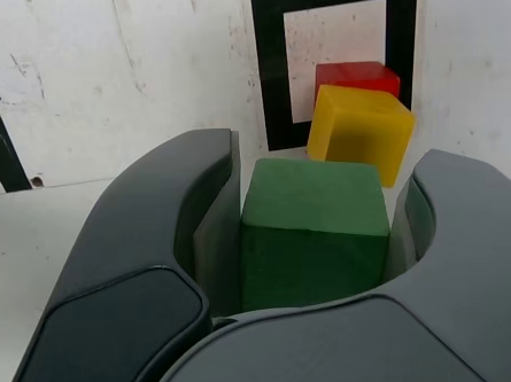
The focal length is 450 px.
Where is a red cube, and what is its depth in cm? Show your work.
Location: (357, 79)
Endpoints: (315, 79), (400, 80)
Apparent size = sqrt((400 - 315)**2 + (80 - 79)**2) = 85 px
Physical size ~ 4.7 cm
Distance = focal length * physical size / apparent size = 450 * 4.7 / 85 = 24.9 cm
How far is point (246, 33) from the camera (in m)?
0.270
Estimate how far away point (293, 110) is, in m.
0.295
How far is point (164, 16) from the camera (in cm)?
26.3
